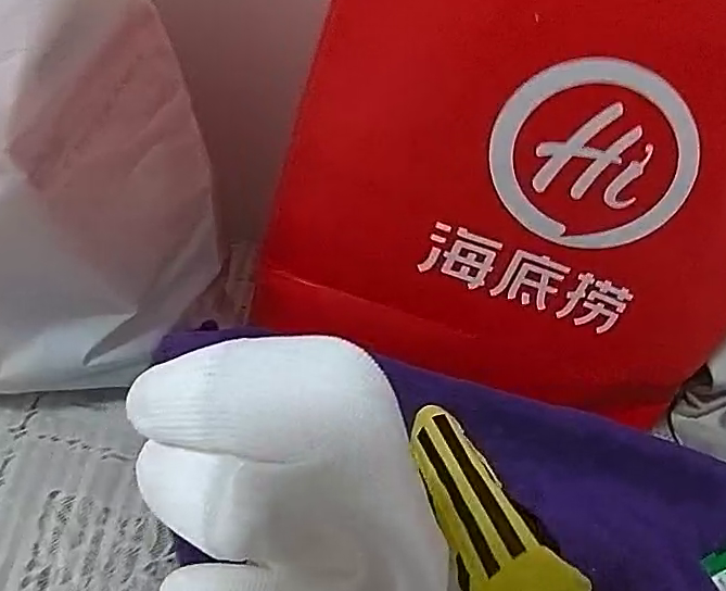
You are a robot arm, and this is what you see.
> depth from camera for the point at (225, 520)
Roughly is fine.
10 cm or so.
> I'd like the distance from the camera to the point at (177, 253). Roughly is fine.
Somewhere near 27 cm.
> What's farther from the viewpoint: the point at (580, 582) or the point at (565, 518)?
That's the point at (565, 518).
